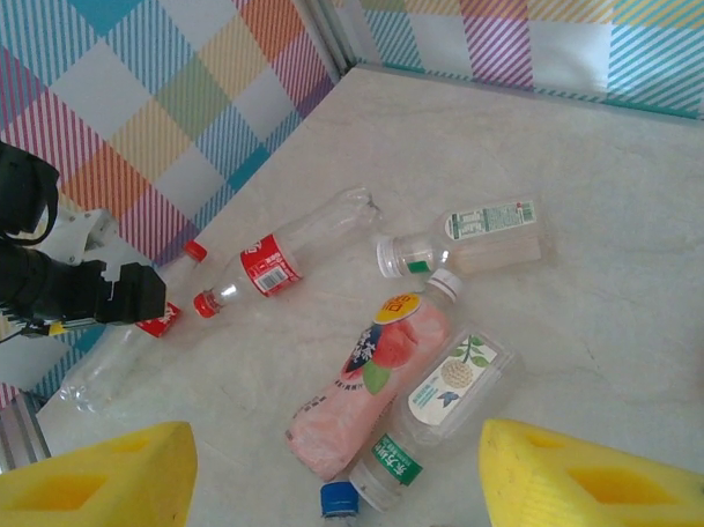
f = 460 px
1. In a straight line, how far is the blue cap from the fingertips? [millimeters] Just the number.
298
2. Would a move to the left bring the gripper in line with the pink bottle? Write 1 for yes and 0 for no.
0
3. The pink bottle: how far in front of the fingers, along the direction the hand points? [millimeters] Just the number.
228
